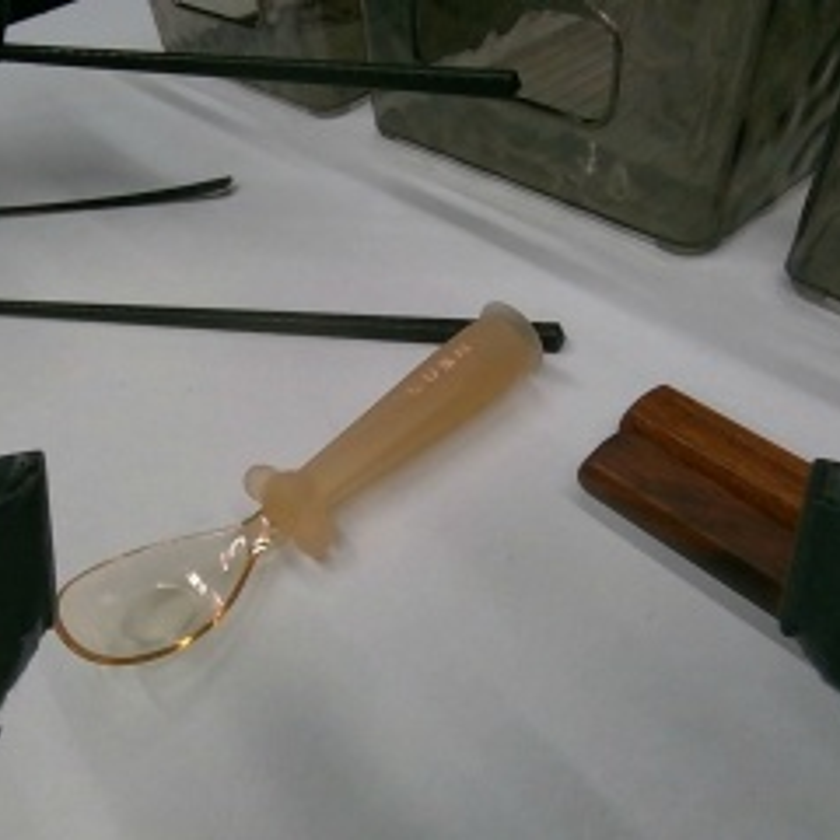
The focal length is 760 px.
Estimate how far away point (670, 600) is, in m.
0.148
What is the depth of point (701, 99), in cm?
19.3
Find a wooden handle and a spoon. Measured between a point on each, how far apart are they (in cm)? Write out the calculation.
Wooden handle: pixel (687, 474), depth ≈ 15.7 cm
Spoon: pixel (152, 600), depth ≈ 16.9 cm
Gap across the image ≈ 11.7 cm
Depth gap = 16.9 − 15.7 = 1.2 cm
Straight-line distance = √(gap across the image² + depth gap²) = √(11.7² + 1.2²) = 11.8 cm
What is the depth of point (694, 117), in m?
0.197
